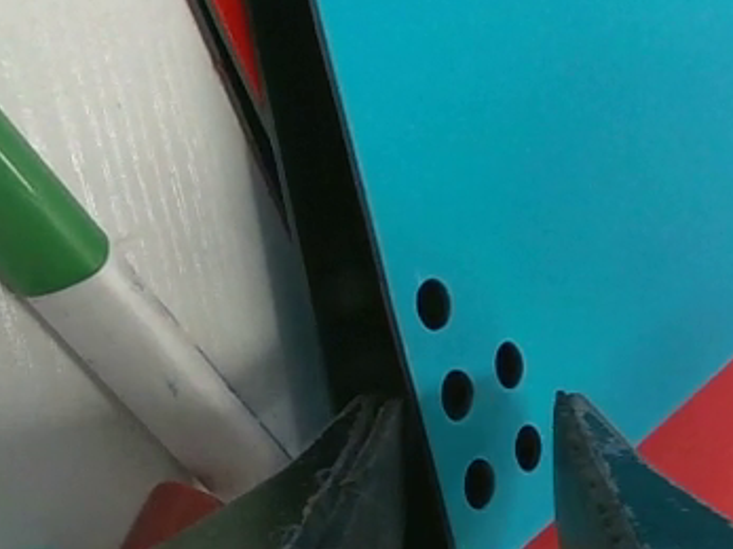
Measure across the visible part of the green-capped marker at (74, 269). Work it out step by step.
True size ~ 1.2 cm
Edges: (33, 305), (106, 241)
Apparent size = sqrt((106 - 33)**2 + (305 - 241)**2) = 97 px
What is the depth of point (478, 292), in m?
0.152
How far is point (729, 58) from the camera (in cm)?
24.5
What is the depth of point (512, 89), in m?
0.165
